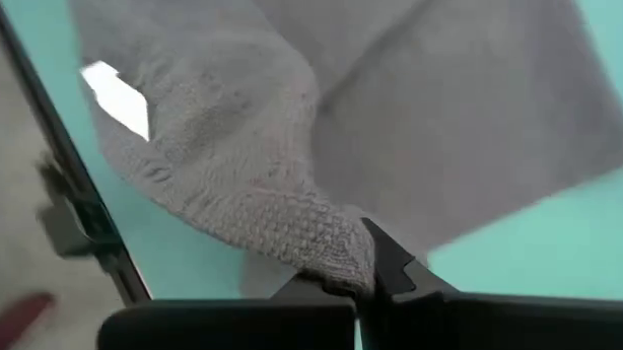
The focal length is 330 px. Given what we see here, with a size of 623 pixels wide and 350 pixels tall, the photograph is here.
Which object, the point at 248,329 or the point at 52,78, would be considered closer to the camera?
the point at 248,329

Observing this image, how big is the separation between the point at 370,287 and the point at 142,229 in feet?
0.94

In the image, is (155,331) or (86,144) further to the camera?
(86,144)

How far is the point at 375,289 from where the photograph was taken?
0.230ft

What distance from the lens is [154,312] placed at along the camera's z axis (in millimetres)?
34

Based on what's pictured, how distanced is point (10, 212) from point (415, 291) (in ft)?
4.77

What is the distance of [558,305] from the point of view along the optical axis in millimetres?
35

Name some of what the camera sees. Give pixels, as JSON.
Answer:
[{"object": "towel", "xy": [292, 230]}]

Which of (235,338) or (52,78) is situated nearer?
(235,338)

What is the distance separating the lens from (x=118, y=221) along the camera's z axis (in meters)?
0.30

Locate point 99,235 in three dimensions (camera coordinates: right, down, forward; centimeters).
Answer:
(-18.0, 5.2, 27.9)

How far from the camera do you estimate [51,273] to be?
1.06 metres

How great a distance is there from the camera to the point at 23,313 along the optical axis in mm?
997

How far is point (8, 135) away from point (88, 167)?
1200mm

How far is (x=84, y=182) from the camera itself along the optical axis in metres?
0.30

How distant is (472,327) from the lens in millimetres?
36

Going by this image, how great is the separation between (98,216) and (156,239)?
5.3 centimetres

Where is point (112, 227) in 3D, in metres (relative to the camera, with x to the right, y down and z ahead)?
(-0.180, 0.048, 0.296)
